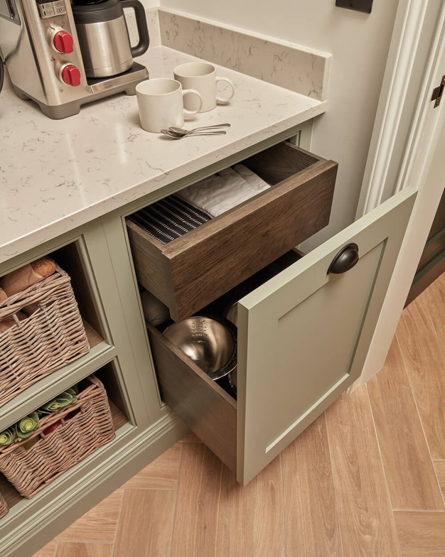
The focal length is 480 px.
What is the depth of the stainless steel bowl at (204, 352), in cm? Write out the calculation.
Edges: (174, 323), (231, 371)
Real span ≈ 18.8 cm
Span in the image = √((231 - 174)² + (371 - 323)²) = 75 px
Distance = focal length · real span / span in the image = 480 · 18.8 / 75 = 120.3 cm
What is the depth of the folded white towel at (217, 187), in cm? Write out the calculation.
Edges: (176, 195), (270, 185)
Real span ≈ 20.0 cm
Span in the image = √((270 - 176)² + (195 - 185)²) = 95 px
Distance = focal length · real span / span in the image = 480 · 20.0 / 95 = 101.1 cm
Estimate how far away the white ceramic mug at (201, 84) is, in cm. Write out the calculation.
Edges: (181, 86), (234, 86)
Real span ≈ 10.8 cm
Span in the image = 234 - 181 = 53 px
Distance = focal length · real span / span in the image = 480 · 10.8 / 53 = 97.8 cm
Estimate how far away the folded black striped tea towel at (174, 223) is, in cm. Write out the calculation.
Edges: (127, 217), (210, 218)
Real span ≈ 17.0 cm
Span in the image = √((210 - 127)² + (218 - 217)²) = 83 px
Distance = focal length · real span / span in the image = 480 · 17.0 / 83 = 98.3 cm
